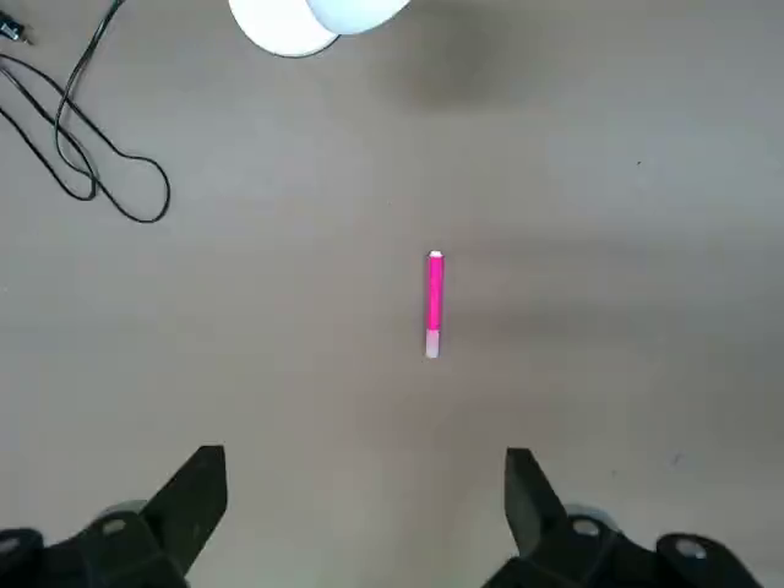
Taken left-right from the claw, the pink pen at 433,304 is located 4.8 centimetres to the right.
